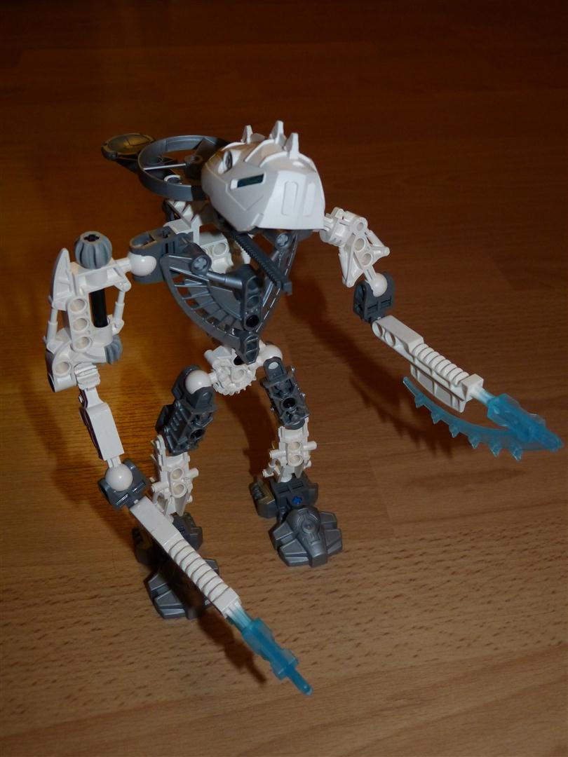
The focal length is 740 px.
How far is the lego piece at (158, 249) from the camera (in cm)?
29.4
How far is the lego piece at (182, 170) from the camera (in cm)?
31.6
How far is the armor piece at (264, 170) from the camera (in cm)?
26.0
